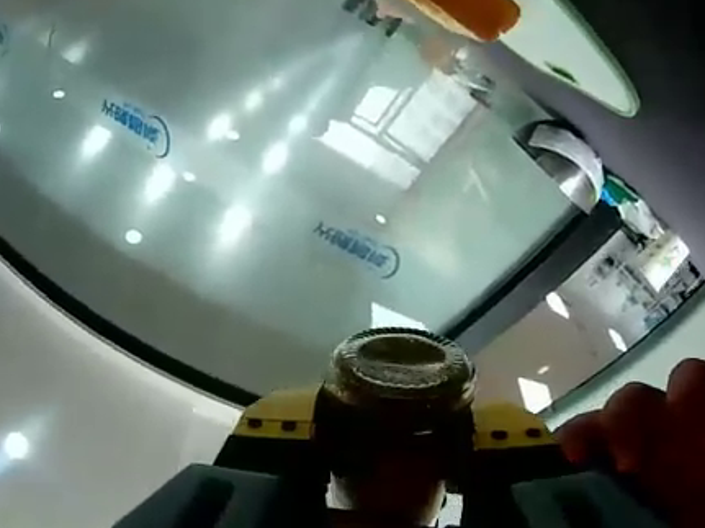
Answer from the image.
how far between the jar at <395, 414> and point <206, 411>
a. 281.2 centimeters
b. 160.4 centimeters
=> b
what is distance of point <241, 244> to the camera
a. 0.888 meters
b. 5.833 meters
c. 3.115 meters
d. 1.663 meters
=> a
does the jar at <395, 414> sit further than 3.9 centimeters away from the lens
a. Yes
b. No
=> a
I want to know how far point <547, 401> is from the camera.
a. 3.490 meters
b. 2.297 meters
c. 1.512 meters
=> c
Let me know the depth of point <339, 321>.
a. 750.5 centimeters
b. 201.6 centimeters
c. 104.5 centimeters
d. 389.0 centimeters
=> c
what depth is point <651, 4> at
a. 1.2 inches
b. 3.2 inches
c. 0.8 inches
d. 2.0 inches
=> d
